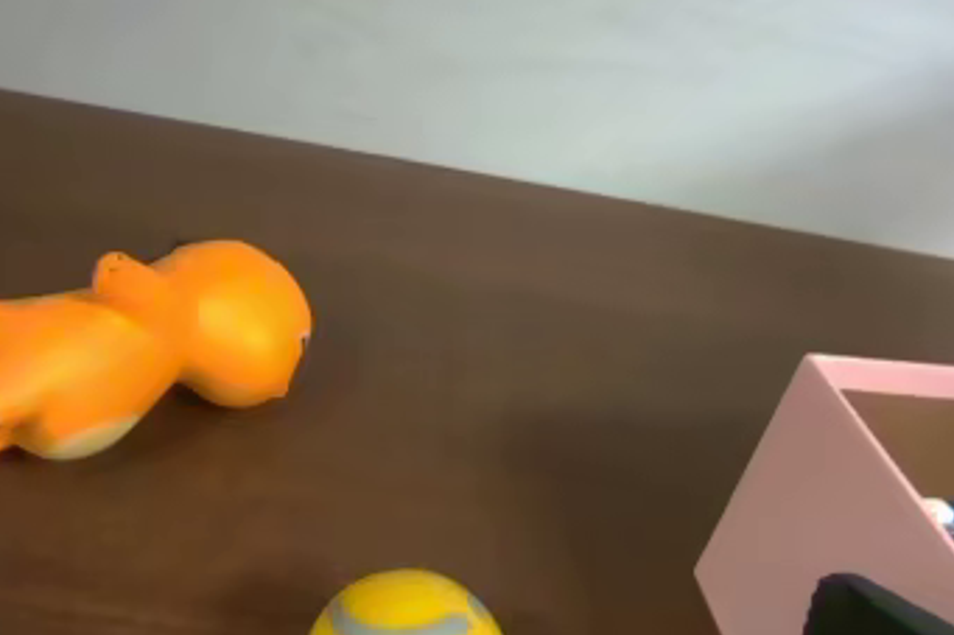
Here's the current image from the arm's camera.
If the photo were mistakenly rotated 180 degrees and then flipped top-to-bottom, which side of centre would the orange toy at (71, 359) be on, left or right?
Answer:
right
After turning this image 90 degrees to the left, is the orange toy at (71, 359) in the top or bottom half?
Answer:
bottom
